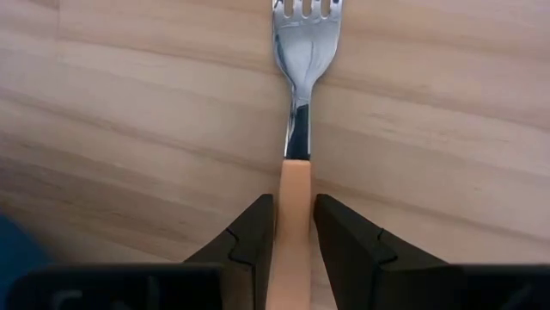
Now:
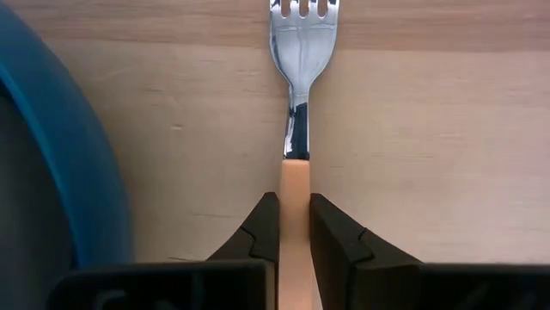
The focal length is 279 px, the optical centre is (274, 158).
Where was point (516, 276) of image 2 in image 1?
on the gripper
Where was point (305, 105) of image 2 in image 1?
moved
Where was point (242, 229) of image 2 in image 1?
on the gripper
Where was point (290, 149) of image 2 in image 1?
moved
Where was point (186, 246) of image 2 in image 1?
out of view
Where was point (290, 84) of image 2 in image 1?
moved
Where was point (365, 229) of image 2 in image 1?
on the gripper
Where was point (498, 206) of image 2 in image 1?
out of view
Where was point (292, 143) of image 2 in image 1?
moved
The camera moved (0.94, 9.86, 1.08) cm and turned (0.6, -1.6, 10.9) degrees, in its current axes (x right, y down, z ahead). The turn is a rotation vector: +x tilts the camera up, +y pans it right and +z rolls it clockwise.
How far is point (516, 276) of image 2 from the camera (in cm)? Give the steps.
Same point in image 1: it moves with the camera, so can't triangulate
Depth: about 3.3 cm
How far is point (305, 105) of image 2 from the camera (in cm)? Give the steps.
Same point in image 1: it moved, so can't triangulate
Depth: about 9.9 cm
